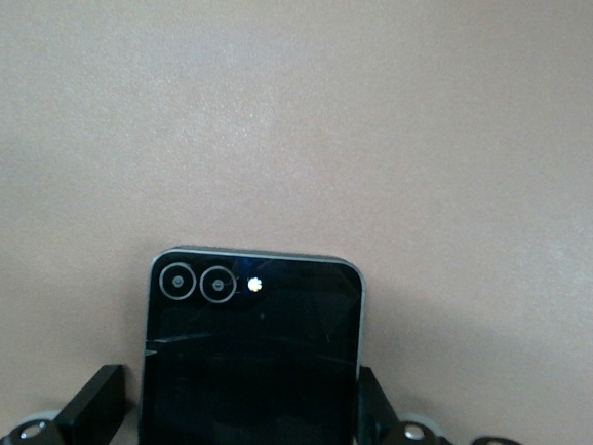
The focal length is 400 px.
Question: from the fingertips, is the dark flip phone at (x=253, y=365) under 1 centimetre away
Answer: No

